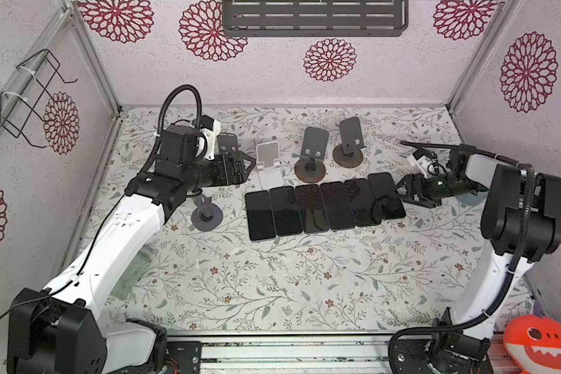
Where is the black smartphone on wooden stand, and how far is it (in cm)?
(285, 206), 100.0 cm
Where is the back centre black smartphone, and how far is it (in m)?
(263, 228), 0.948 m
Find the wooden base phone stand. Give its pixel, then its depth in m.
(310, 168), 1.061 m
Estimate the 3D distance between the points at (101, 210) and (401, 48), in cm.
101.0
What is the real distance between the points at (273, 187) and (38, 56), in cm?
67.2
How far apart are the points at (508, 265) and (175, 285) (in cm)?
68.6
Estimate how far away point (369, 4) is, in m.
0.987
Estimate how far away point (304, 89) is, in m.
1.241
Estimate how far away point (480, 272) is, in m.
0.613
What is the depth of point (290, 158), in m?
1.104
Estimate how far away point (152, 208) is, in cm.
53.8
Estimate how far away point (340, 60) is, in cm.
115.3
